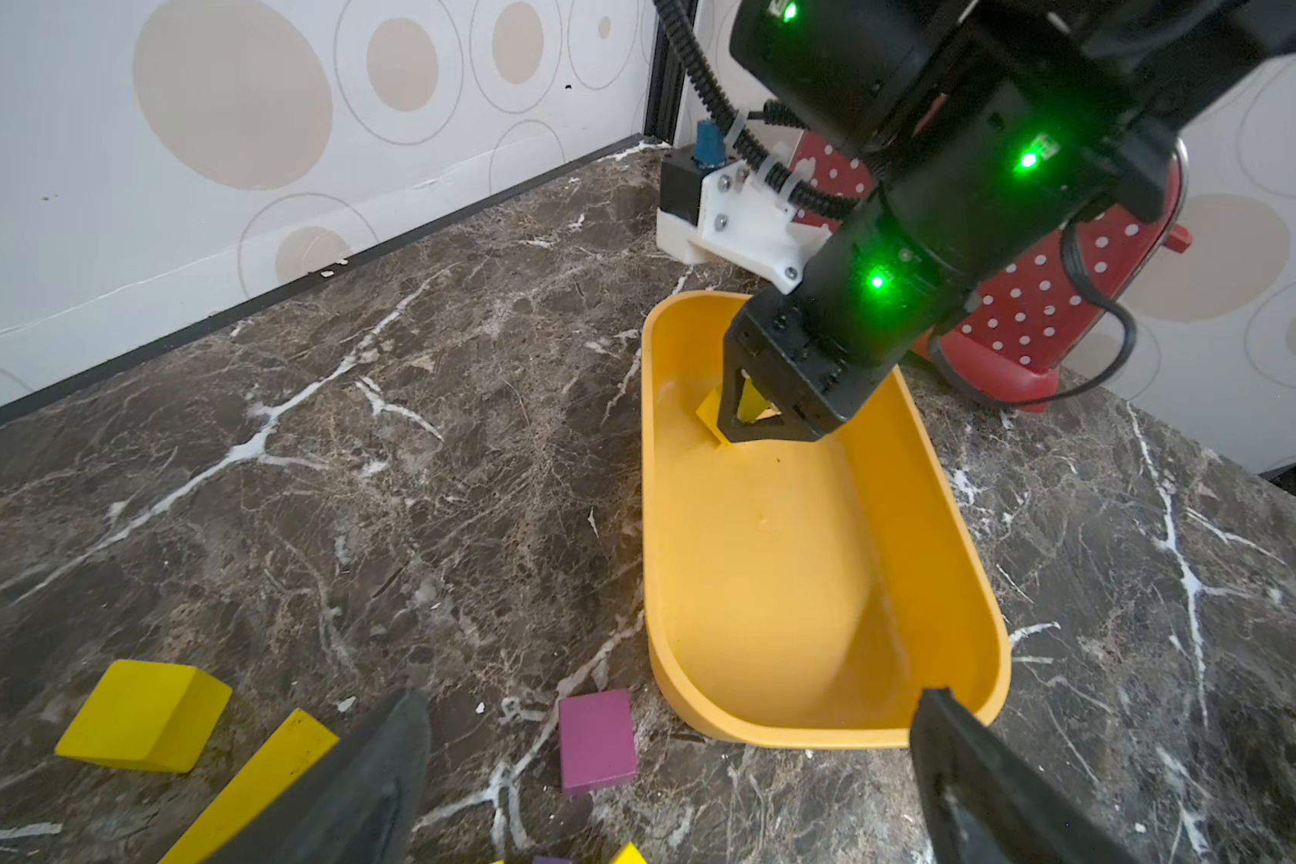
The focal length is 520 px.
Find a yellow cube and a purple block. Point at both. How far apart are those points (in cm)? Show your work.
Yellow cube: pixel (142, 725), depth ≈ 18.5 cm
Purple block: pixel (596, 728), depth ≈ 21.1 cm
Gap in the image plane ≈ 16.1 cm
Depth gap = 21.1 - 18.5 = 2.6 cm
Distance = √(gap in the image plane² + depth gap²) = √(16.1² + 2.6²) = 16.3 cm
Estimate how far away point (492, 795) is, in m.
0.22
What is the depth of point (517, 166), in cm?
51.9
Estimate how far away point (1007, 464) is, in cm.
38.8
